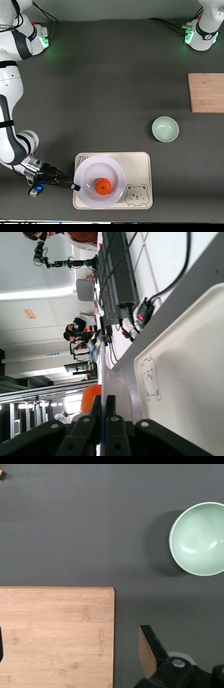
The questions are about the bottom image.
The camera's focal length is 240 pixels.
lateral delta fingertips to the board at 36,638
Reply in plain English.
9.9 cm to the left, more or less.
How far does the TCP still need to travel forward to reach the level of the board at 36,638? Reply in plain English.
About 33.0 cm, forward only.
